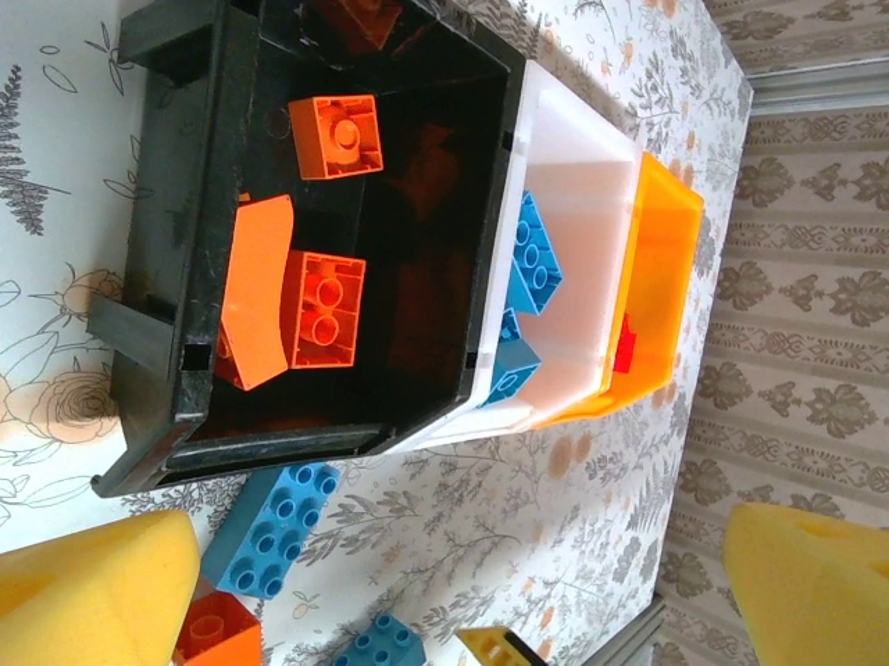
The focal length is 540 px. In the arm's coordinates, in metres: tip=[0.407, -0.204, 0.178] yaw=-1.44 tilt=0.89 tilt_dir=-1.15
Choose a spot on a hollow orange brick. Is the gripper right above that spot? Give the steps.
Hollow orange brick: pixel (335, 128)
Spot straight below the gripper: (124, 370)
Offset right in the picture ≈ 0.085 m
Offset up in the picture ≈ 0.089 m
Picture right, in the arm's axes = (cos(yaw), sin(yaw)) = (cos(-1.44), sin(-1.44)) = (0.130, -0.991)
Picture up, in the arm's axes = (-sin(yaw), cos(yaw)) = (0.991, 0.130)
Move = offset right * picture right + offset up * picture up = 0.085 * (0.130, -0.991) + 0.089 * (0.991, 0.130) = (0.099, -0.073) m
Target = tip + move = (0.407, -0.204) + (0.099, -0.073) = (0.506, -0.277) m
Distance to move = sqrt(0.099^2 + (-0.073)^2) = 0.123 m
Lined up (within 0.02 m)? 0.123 >= 0.02, so no
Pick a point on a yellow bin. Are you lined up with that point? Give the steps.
Yellow bin: pixel (659, 260)
Spot straight below the gripper: (124, 370)
Offset right in the picture ≈ 0.348 m
Offset up in the picture ≈ 0.014 m
Picture right, in the arm's axes = (cos(yaw), sin(yaw)) = (cos(-1.44), sin(-1.44)) = (0.130, -0.991)
Picture up, in the arm's axes = (-sin(yaw), cos(yaw)) = (0.991, 0.130)
Move = offset right * picture right + offset up * picture up = 0.348 * (0.130, -0.991) + 0.014 * (0.991, 0.130) = (0.059, -0.343) m
Target = tip + move = (0.407, -0.204) + (0.059, -0.343) = (0.466, -0.547) m
Distance to move = sqrt(0.059^2 + (-0.343)^2) = 0.348 m
Lined up (within 0.02 m)? 0.348 >= 0.02, so no
